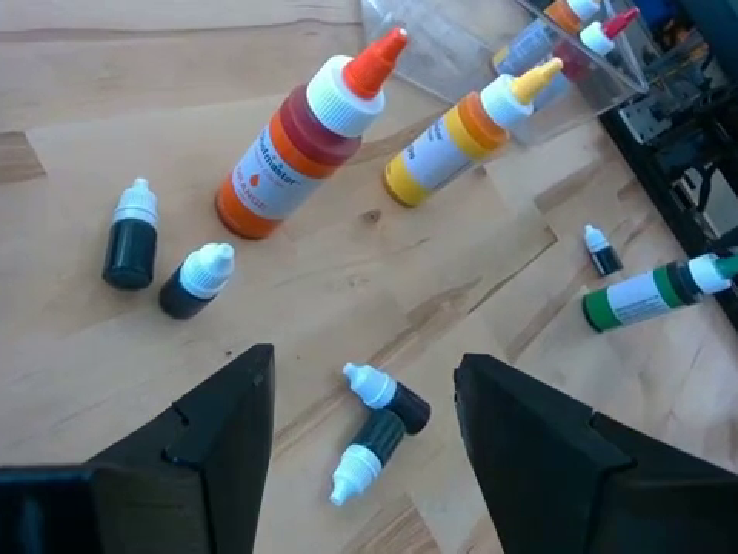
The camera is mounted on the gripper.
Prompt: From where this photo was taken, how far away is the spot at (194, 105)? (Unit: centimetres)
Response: 25.7 centimetres

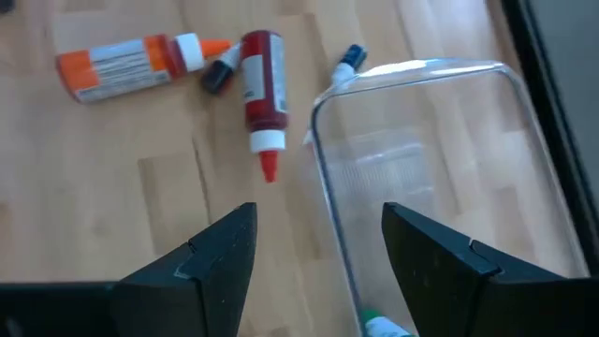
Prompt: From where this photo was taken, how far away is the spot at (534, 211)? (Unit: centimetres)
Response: 31.7 centimetres

